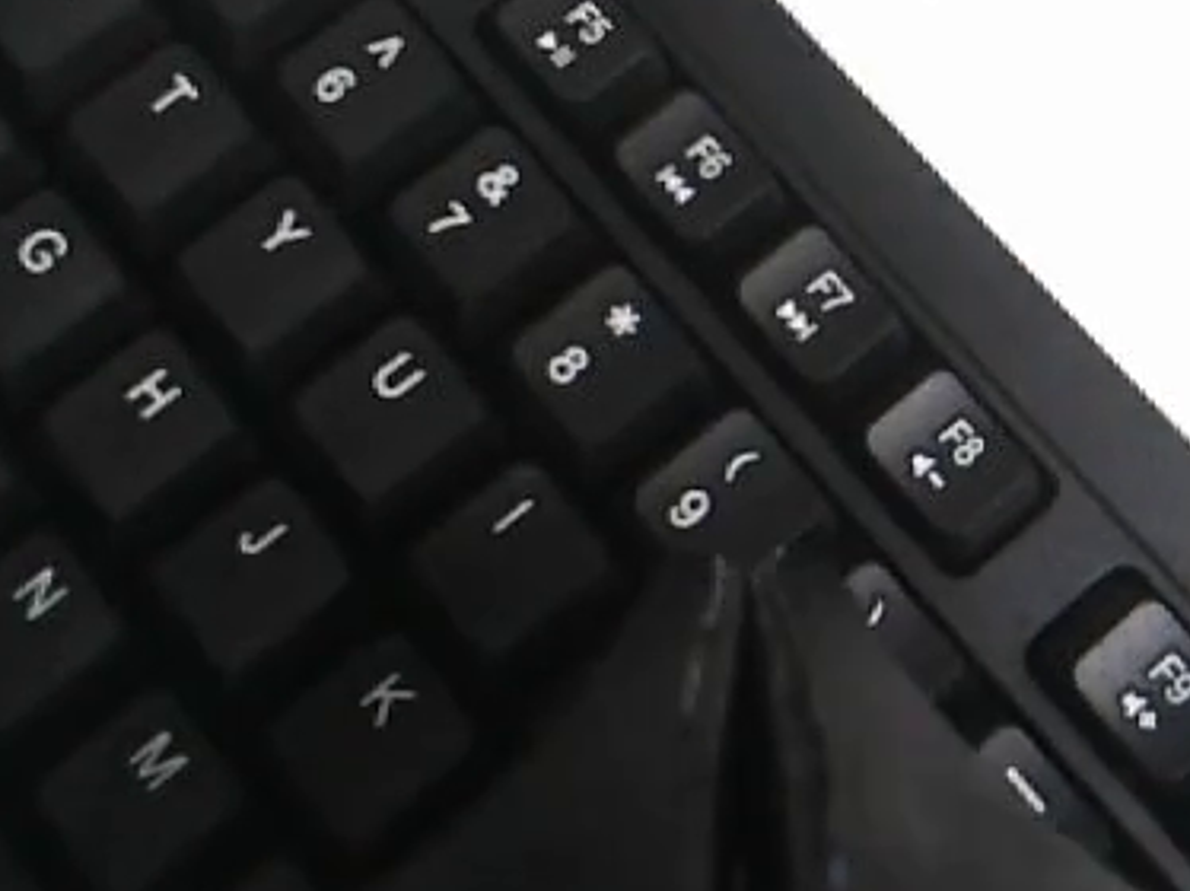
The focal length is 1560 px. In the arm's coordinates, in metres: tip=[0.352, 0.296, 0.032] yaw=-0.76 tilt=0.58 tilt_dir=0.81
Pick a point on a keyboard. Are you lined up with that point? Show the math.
Keyboard: pixel (291, 230)
Where the gripper would land: (733, 735)
Offset right in the picture ~ -0.045 m
Offset up in the picture ~ 0.049 m
Picture right, in the arm's axes = (cos(yaw), sin(yaw)) = (cos(-0.76), sin(-0.76)) = (0.725, -0.689)
Picture up, in the arm's axes = (-sin(yaw), cos(yaw)) = (0.689, 0.725)
Move = offset right * picture right + offset up * picture up = -0.045 * (0.725, -0.689) + 0.049 * (0.689, 0.725) = (0.001, 0.067) m
New position = tip + move = (0.352, 0.296) + (0.001, 0.067) = (0.353, 0.363) m
Length of the move = sqrt(0.001**2 + 0.067**2) = 0.067 m
Lined up (within 0.02 m)? 0.067 >= 0.02, so no
